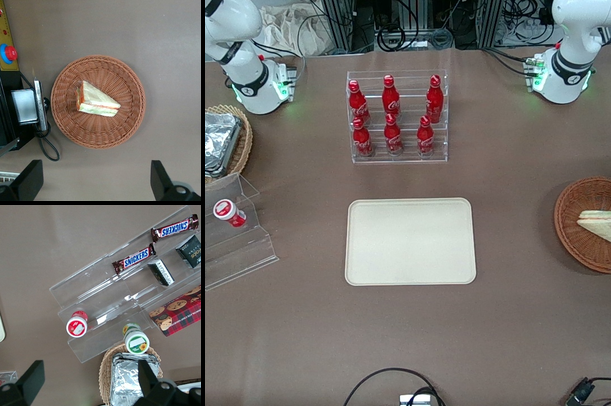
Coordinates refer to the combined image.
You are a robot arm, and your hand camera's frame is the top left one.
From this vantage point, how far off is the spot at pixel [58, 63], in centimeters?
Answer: 61.2
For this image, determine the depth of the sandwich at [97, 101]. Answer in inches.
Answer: 20.1
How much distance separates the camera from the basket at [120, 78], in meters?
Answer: 0.585
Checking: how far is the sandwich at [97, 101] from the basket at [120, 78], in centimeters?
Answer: 12.8
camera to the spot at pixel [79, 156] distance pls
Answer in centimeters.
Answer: 66.0
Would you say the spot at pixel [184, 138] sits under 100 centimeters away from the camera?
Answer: yes
